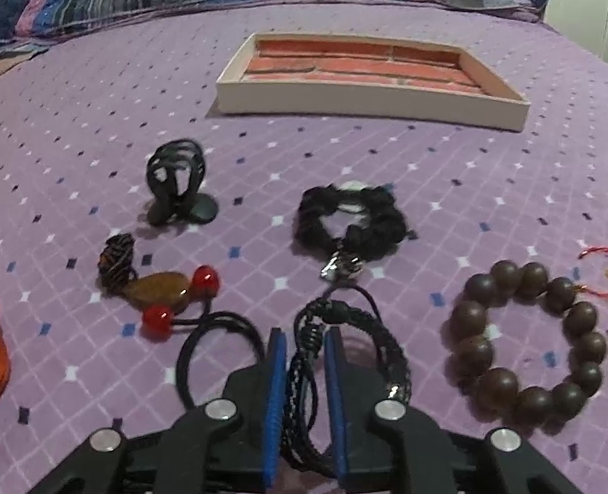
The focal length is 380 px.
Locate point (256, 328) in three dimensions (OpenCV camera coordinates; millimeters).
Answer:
(-23, 39, 177)

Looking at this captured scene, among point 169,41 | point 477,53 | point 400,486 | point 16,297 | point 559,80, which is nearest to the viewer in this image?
point 400,486

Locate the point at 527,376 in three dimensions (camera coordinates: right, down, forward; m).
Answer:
(0.108, 0.063, 0.153)

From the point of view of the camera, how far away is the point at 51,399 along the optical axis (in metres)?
0.143

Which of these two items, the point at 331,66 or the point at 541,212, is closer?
the point at 541,212

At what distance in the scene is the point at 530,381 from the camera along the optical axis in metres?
0.151

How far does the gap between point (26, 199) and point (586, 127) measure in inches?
25.18

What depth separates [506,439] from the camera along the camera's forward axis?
62 mm

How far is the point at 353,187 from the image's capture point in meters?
0.254

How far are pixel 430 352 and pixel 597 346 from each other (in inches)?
3.68

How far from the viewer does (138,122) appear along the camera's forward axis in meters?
0.360

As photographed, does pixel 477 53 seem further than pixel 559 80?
Yes

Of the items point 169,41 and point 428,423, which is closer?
point 428,423

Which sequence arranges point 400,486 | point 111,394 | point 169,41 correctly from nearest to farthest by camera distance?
point 400,486, point 111,394, point 169,41

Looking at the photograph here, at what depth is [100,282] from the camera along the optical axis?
0.645ft

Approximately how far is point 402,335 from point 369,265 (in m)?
0.048

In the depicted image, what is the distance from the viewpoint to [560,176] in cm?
28.1

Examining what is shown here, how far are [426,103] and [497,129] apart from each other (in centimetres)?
8.6

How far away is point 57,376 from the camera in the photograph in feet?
0.496

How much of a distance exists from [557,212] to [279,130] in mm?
247

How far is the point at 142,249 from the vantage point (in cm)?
21.8

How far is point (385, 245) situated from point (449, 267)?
0.131 feet

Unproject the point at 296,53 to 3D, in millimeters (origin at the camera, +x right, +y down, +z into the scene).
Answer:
(-11, -294, 522)
